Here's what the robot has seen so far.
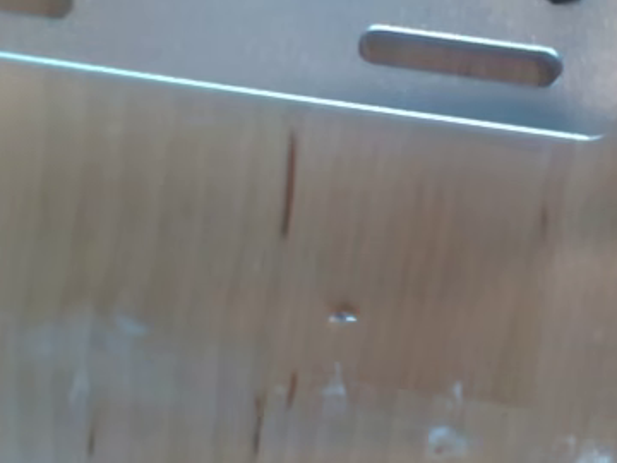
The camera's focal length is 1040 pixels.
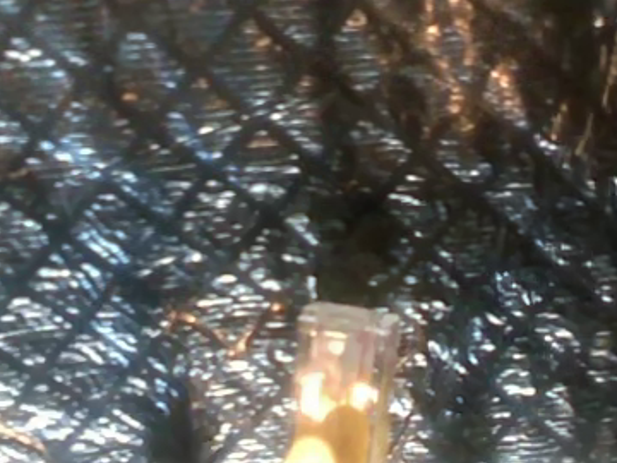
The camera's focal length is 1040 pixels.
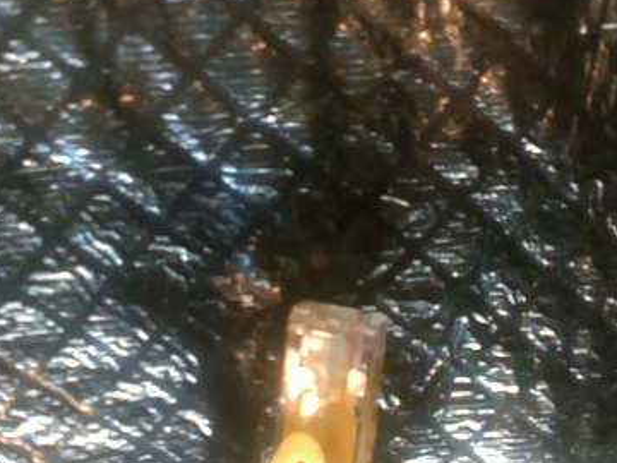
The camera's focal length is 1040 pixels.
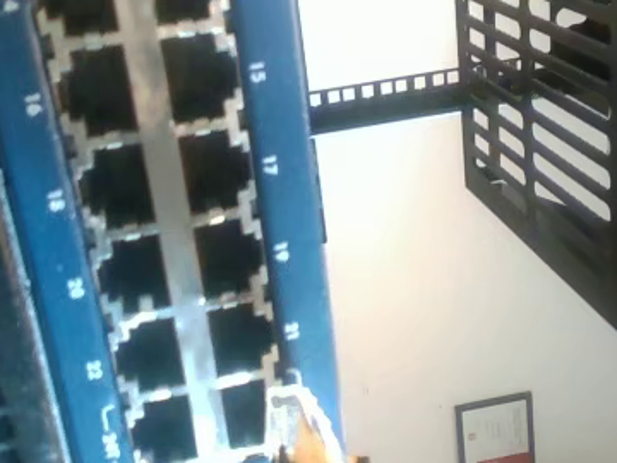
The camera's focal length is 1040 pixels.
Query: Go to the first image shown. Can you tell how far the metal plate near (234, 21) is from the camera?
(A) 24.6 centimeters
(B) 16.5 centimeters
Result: B
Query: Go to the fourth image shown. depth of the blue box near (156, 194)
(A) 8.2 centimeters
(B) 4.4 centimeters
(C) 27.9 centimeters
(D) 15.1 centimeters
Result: D
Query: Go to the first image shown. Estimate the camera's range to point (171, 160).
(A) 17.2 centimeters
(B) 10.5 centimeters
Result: A
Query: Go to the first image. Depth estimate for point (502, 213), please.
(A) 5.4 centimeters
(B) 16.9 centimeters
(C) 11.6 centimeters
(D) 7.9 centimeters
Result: B
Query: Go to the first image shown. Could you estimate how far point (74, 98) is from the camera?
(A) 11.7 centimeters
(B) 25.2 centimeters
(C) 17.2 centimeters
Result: C
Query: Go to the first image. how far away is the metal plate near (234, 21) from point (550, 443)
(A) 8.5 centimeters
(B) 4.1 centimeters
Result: A
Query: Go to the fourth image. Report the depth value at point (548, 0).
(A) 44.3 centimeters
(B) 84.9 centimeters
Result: A
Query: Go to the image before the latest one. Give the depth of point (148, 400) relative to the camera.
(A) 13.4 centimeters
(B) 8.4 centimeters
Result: A
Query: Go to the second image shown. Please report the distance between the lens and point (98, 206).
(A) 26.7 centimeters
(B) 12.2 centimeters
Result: B
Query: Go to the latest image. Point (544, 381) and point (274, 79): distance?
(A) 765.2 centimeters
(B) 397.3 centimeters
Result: B
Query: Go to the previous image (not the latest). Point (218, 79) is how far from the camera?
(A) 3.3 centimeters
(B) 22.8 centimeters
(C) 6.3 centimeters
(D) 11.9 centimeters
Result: D
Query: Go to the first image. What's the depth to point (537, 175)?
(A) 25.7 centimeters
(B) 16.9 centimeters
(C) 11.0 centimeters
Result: B
